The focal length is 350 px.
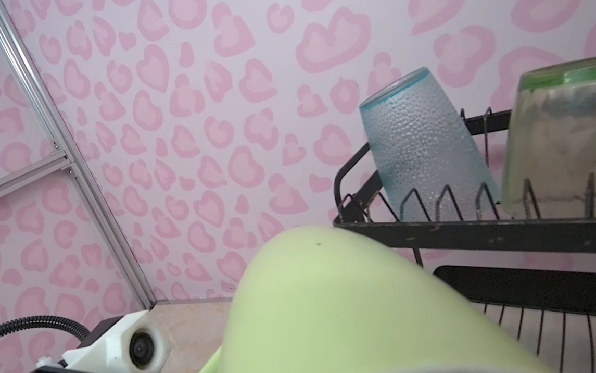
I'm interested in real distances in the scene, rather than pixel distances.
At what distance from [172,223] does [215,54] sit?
0.344 m

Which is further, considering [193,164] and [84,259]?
[84,259]

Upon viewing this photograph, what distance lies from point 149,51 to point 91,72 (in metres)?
0.150

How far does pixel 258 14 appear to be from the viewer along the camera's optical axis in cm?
53.5

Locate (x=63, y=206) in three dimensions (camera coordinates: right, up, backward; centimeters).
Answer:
(-52.8, -3.8, -69.4)

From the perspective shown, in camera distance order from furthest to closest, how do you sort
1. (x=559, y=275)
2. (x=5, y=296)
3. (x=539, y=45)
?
1. (x=5, y=296)
2. (x=539, y=45)
3. (x=559, y=275)

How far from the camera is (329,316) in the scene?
78 mm

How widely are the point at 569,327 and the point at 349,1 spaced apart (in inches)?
17.08

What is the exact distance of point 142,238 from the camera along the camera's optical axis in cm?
76.9

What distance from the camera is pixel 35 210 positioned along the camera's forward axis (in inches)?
25.07

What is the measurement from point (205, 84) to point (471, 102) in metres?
0.385

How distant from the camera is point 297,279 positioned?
99mm

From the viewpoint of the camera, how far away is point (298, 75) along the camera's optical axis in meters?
0.551

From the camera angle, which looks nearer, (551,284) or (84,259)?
(551,284)

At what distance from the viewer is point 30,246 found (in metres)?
0.614

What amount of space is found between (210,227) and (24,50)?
0.530 meters

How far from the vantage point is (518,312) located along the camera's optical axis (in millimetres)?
469

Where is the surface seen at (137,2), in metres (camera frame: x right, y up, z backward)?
(-0.274, 0.290, -0.573)

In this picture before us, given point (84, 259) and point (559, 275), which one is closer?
point (559, 275)

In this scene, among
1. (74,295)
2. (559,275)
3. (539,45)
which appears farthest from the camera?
(74,295)

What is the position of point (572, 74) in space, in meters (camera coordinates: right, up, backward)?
(0.162, 0.062, -0.264)

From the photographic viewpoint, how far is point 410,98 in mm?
306

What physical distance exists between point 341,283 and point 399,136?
0.783 feet
